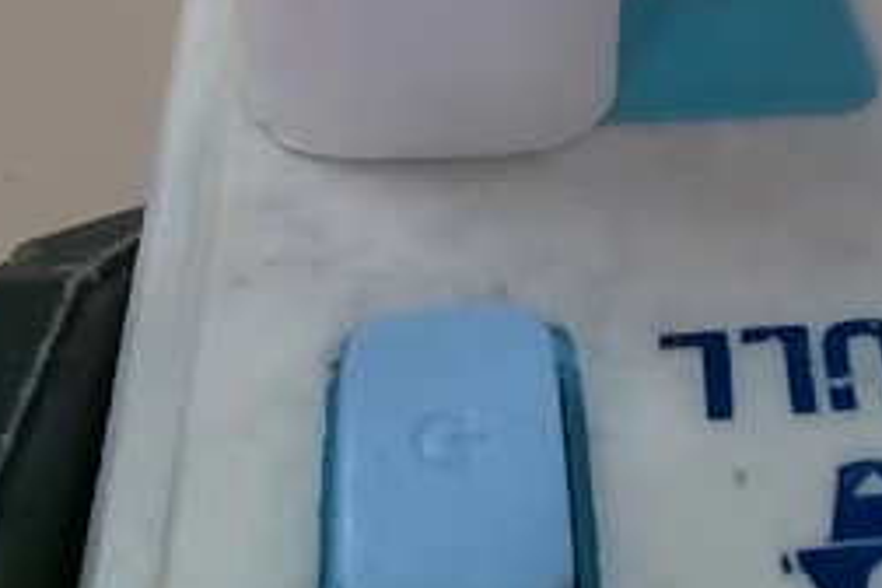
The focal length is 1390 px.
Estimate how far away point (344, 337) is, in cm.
7.3
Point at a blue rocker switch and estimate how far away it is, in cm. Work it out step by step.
Position in the image: (446, 488)
Edge pixels: (329, 495), (567, 484)
Apparent size = sqrt((567 - 329)**2 + (495 - 484)**2) = 238 px
True size ~ 1.1 cm
Distance = focal length * true size / apparent size = 1390 * 1.1 / 238 = 6.4 cm
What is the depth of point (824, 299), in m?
0.074
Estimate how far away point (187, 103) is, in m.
0.087
